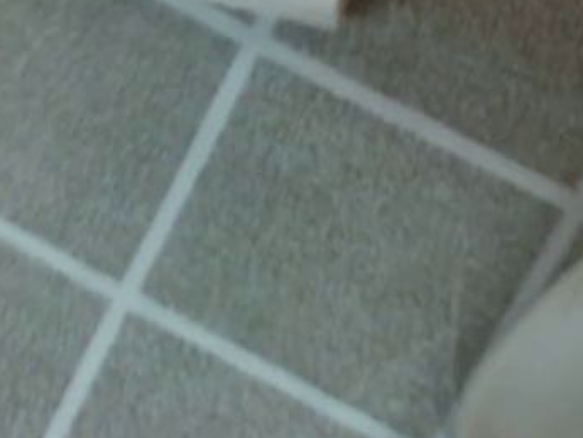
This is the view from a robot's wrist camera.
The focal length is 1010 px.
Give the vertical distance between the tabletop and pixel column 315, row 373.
approx. 0.0cm
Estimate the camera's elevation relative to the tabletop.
approx. 14.7cm
